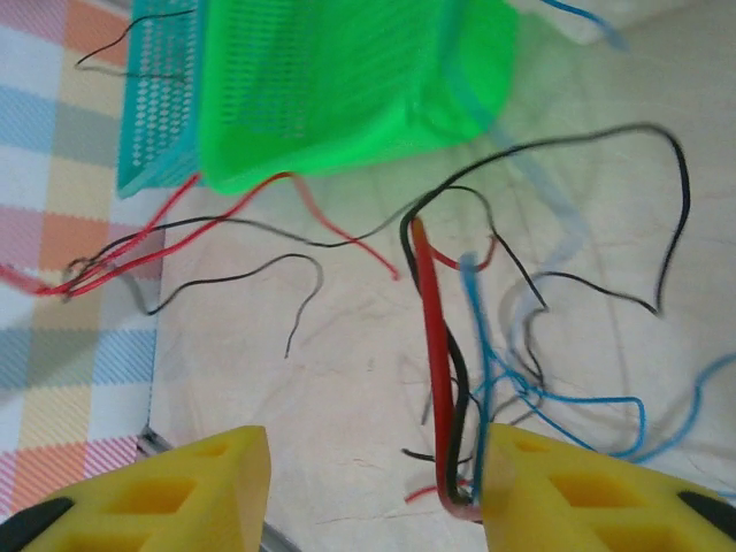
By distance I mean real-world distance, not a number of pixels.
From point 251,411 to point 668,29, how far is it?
0.438 m

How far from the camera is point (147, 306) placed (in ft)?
2.515

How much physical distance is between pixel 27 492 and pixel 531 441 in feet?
2.688

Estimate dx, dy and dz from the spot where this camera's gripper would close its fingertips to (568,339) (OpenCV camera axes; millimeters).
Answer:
(101, -4, 131)

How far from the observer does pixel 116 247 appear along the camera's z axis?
725mm

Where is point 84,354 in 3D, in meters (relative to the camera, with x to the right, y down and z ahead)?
(-0.436, 0.121, 0.702)

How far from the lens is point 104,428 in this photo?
0.717 metres

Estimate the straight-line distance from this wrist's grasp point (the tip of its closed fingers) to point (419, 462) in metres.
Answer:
0.215

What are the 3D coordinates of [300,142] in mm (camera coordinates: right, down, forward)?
(-55, -120, 399)

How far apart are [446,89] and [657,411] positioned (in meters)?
0.167

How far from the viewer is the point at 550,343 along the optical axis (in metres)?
0.230

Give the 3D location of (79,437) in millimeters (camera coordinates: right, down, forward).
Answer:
(-438, 248, 694)

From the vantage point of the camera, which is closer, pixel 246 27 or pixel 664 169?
pixel 664 169

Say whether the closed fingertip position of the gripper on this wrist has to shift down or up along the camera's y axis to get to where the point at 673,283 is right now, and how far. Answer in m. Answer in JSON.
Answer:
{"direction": "up", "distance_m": 0.033}

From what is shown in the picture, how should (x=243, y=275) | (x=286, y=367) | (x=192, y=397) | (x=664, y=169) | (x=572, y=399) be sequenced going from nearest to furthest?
1. (x=664, y=169)
2. (x=572, y=399)
3. (x=286, y=367)
4. (x=243, y=275)
5. (x=192, y=397)

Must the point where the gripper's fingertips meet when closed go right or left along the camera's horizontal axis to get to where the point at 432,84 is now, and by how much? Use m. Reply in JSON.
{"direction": "right", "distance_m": 0.027}

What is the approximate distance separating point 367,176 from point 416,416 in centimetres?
18.3

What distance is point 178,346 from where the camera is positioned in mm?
640

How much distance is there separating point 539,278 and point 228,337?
0.379 m

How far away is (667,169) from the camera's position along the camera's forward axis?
19.7 centimetres

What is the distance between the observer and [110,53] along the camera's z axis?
2.437ft

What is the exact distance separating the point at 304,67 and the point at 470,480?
0.356 metres

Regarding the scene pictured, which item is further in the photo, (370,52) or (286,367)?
(286,367)

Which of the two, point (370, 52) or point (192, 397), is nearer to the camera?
point (370, 52)

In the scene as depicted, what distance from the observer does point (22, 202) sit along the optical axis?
2.156 ft

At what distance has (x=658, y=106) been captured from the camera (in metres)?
0.202

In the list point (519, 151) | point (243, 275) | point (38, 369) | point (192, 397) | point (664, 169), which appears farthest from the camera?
point (38, 369)
